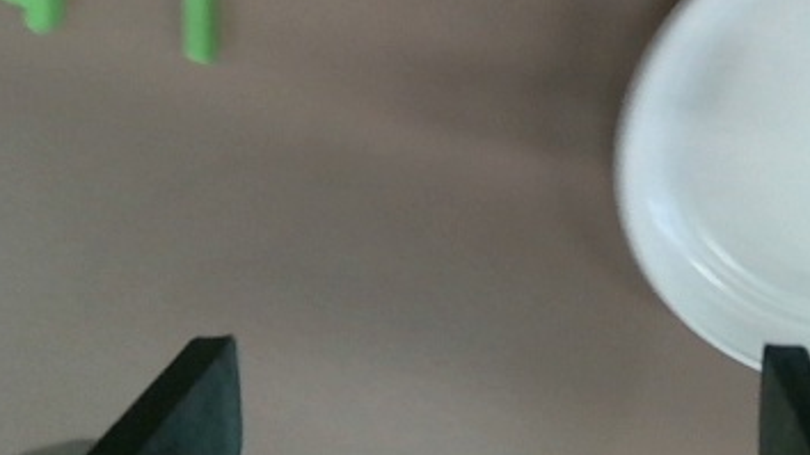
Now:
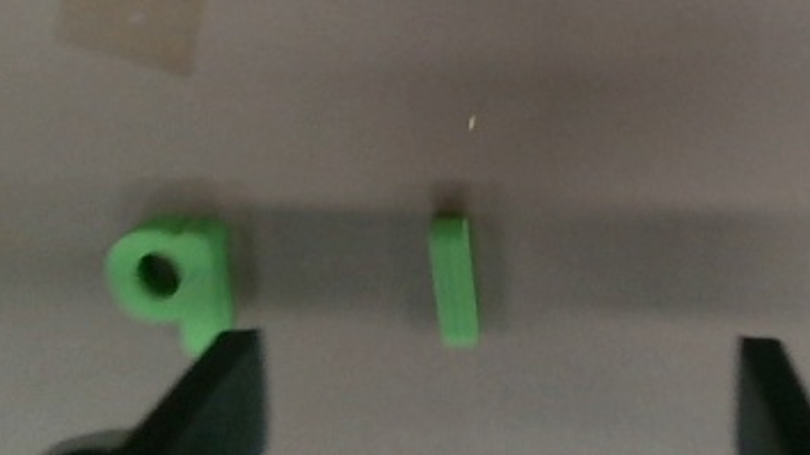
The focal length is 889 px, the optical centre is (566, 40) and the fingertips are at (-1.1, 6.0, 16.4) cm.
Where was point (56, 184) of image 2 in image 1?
out of view
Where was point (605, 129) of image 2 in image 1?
out of view
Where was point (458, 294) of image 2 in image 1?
[198, 28]
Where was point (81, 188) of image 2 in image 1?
out of view
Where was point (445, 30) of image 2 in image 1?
out of view
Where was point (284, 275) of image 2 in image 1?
out of view
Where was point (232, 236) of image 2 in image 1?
out of view
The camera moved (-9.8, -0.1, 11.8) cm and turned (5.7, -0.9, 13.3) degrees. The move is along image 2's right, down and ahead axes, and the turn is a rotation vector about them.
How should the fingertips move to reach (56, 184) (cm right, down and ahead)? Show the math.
Match in image 1: out of view, so can't triangulate
Depth by eye ≈ 20.1 cm
Right of the camera ≈ -11.7 cm
Down from the camera ≈ 3.3 cm
From the fingertips = (right, down, depth) - fingertips = (-11.7, 3.3, 20.1) - (-1.1, 6.0, 16.4) = (-10.6, -2.7, 3.7) cm
Between the fingers? no
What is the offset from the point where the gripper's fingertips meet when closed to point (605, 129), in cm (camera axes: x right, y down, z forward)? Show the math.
Match in image 1: out of view, so can't triangulate
Depth by eye ≈ 19.5 cm
Right of the camera = (x - centre x) · depth / focal length = (605 - 566) · 19.5 / 889 = 0.9 cm
Down from the camera = (y - centre y) · depth / focal length = (129 - 40) · 19.5 / 889 = 2.0 cm
From the fingertips = (right, down, depth) - fingertips = (0.9, 2.0, 19.5) - (-1.1, 6.0, 16.4) = (2.0, -4.0, 3.1) cm
Between the fingers? no
